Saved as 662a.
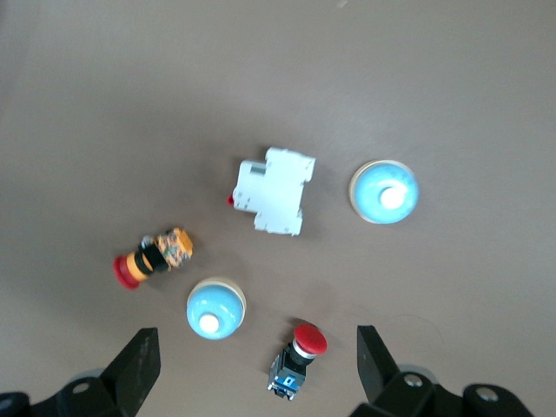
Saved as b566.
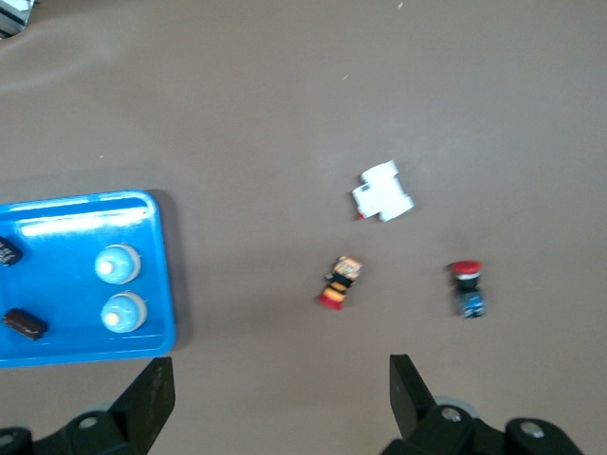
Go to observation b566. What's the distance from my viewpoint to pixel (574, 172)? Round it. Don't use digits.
fifty-three centimetres

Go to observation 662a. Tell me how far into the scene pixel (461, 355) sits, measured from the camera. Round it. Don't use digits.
thirty-eight centimetres

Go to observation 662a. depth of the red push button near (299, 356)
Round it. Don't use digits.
thirty-five centimetres

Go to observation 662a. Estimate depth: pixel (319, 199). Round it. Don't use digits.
thirty-five centimetres

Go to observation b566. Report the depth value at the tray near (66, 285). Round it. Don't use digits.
sixty-one centimetres

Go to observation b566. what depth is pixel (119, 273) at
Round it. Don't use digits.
fifty-six centimetres

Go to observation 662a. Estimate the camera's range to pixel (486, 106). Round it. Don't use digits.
thirty-two centimetres

